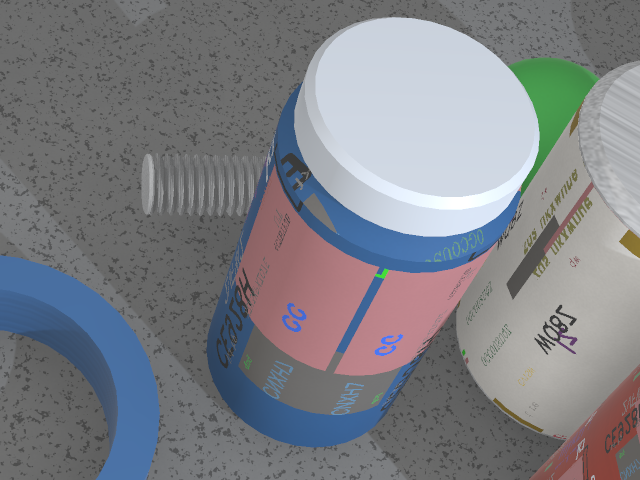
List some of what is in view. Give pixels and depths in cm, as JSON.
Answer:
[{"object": "jar", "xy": [367, 226], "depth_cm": 28.4}]

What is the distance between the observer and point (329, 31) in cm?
47.8

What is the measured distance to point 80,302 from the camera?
359 mm

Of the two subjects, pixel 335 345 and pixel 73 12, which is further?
pixel 73 12

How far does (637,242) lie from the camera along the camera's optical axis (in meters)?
0.317

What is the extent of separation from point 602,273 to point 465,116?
2.81 inches

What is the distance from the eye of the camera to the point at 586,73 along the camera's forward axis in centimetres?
42.0

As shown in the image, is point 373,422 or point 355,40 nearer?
point 355,40

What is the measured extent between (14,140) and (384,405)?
0.155 m

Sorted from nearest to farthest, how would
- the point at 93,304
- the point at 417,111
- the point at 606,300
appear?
1. the point at 417,111
2. the point at 606,300
3. the point at 93,304

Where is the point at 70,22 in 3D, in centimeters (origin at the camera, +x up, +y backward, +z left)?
(7.9, -44.9, 9.1)

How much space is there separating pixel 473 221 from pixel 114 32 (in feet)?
0.703

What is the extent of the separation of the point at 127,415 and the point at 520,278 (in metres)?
0.121

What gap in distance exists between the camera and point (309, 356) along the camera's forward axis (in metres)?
0.328

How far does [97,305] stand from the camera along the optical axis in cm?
36.0

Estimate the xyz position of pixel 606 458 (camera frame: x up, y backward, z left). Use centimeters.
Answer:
(-5.6, -31.4, -7.3)

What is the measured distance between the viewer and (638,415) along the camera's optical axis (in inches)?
11.86

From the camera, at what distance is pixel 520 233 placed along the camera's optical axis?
14.27 inches
